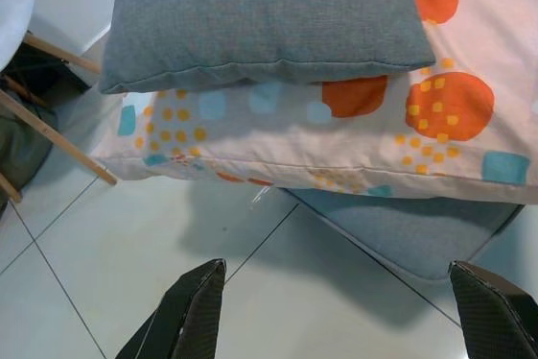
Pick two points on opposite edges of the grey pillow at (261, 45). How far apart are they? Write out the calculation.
Real span ~ 29.3 cm
Endpoints: (105, 45), (430, 45)
Apparent span = 430 - 105 = 325 px
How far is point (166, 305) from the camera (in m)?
0.084
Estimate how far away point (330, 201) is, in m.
0.468
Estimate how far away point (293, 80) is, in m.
0.363
